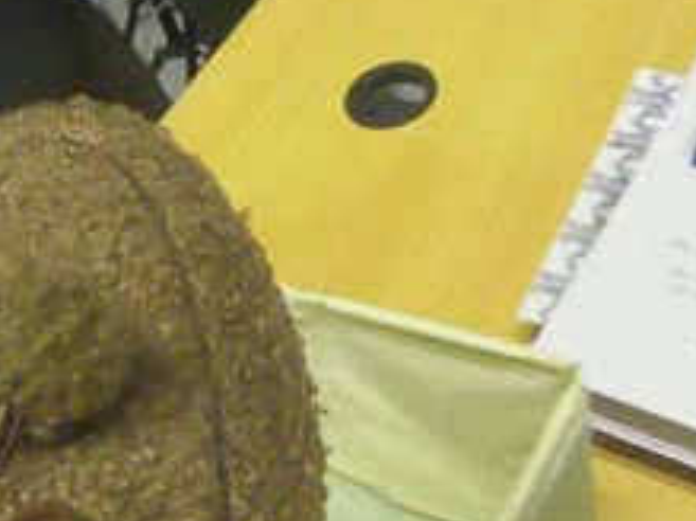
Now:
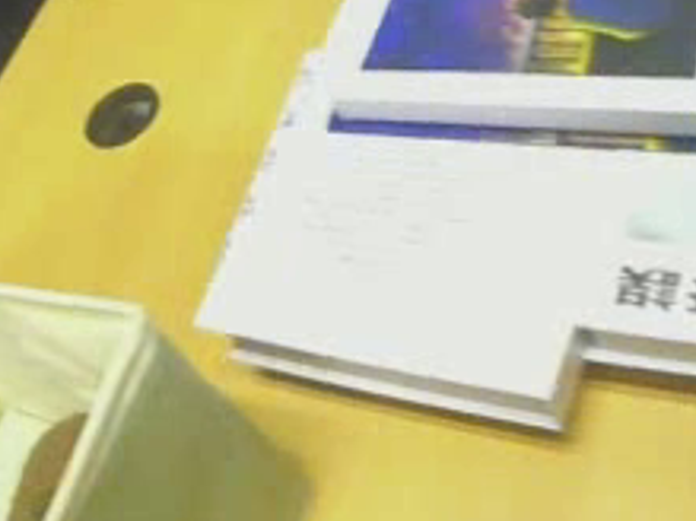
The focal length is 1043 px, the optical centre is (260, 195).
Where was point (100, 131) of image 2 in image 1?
[361, 108]
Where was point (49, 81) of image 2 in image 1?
[299, 40]
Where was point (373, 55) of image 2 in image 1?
out of view
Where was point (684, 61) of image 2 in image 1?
out of view
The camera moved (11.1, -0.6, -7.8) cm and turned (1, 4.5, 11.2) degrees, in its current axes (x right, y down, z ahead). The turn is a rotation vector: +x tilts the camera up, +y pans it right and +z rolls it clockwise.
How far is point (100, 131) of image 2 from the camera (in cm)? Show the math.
In image 1: (361, 108)
Lens distortion: too large to triangulate
Depth: about 70.1 cm
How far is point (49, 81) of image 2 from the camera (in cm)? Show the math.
In image 1: (299, 40)
Lens distortion: too large to triangulate
Depth: about 77.0 cm
